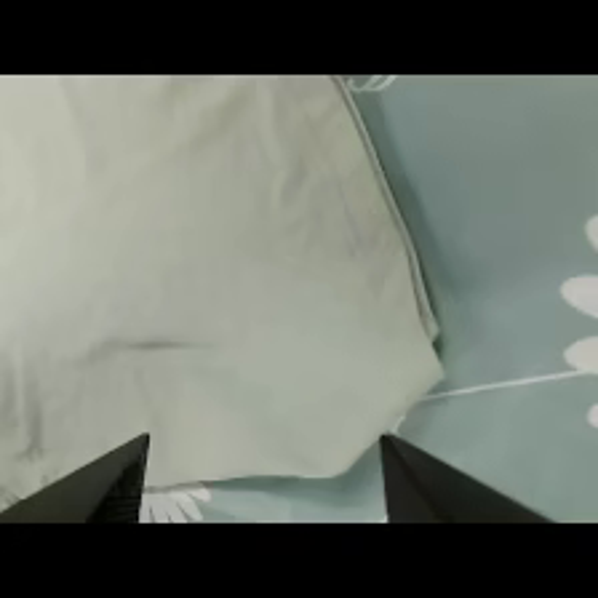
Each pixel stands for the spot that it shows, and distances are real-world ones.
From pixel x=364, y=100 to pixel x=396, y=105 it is 1.4 centimeters.
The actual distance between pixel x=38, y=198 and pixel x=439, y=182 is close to 24.2 centimeters.
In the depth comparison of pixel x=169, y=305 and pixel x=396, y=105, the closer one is pixel x=396, y=105.
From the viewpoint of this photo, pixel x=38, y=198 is 36.0 centimeters away.
